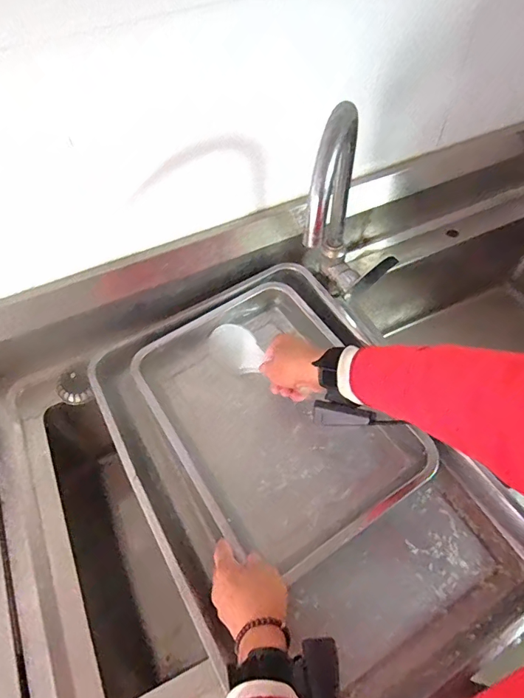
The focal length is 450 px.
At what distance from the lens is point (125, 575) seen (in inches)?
30.12

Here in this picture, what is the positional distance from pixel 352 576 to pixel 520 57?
1.12m

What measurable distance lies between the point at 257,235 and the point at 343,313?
0.623 feet

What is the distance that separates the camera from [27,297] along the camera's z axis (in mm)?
662

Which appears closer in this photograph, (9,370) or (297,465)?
(297,465)

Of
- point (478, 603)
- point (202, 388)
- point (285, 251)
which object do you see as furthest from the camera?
point (285, 251)

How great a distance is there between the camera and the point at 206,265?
72.8 cm

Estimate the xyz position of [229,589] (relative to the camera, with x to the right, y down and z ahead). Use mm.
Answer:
(-34, 248, 460)

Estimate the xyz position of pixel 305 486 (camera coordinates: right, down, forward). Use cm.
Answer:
(5.7, 18.3, 59.3)

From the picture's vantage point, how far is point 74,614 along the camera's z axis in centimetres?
54.5

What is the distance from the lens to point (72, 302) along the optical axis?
27.18 inches

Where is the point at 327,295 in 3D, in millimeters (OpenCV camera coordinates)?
(107, -88, 733)

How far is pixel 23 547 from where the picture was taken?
578 millimetres

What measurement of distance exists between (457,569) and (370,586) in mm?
109

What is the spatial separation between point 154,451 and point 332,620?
318 millimetres

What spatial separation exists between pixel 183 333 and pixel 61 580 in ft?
1.22

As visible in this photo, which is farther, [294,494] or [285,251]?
[285,251]

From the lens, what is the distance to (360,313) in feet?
2.50

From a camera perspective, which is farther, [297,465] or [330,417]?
[297,465]

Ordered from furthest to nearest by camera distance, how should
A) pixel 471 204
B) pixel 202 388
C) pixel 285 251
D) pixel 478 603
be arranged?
pixel 471 204, pixel 285 251, pixel 202 388, pixel 478 603

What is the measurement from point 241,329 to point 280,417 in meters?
0.15

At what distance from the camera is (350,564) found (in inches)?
21.58

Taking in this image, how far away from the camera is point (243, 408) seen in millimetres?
665
